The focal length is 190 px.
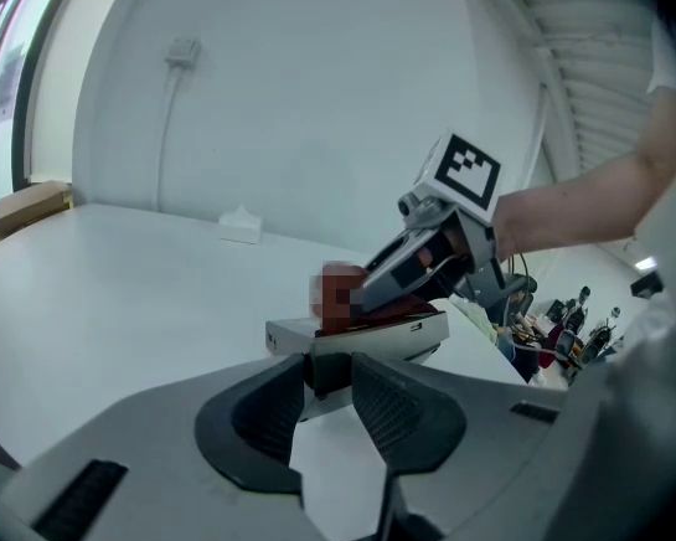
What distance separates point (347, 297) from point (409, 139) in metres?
0.715

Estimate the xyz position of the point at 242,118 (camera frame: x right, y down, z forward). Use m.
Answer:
(-0.266, -0.438, 0.404)

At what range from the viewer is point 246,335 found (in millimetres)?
206

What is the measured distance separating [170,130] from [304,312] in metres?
0.645

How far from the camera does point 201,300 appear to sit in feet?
0.723

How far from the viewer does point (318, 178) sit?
56.4 centimetres

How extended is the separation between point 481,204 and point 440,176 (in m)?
0.039

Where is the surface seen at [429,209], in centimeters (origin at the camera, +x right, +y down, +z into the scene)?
(8.2, -5.4, 15.4)

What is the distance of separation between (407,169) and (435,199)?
0.631 metres

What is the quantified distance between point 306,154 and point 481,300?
57.6 cm

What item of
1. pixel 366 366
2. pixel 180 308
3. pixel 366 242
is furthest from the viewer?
pixel 366 242

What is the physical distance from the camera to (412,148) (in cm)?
61.6

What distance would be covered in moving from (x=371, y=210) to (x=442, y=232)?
1.893ft

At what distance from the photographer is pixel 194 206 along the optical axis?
47.7cm

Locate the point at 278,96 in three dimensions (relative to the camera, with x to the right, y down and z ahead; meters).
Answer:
(-0.162, -0.505, 0.402)

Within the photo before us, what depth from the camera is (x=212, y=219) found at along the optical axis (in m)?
0.513

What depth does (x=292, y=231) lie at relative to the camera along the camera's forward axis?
2.035ft

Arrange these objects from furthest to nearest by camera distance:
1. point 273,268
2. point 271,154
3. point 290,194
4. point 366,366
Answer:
point 290,194
point 271,154
point 273,268
point 366,366

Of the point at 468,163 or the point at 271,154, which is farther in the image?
the point at 271,154

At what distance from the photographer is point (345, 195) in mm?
622

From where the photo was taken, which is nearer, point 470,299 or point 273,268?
point 470,299

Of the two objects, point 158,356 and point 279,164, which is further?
point 279,164

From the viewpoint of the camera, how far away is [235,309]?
0.764 feet
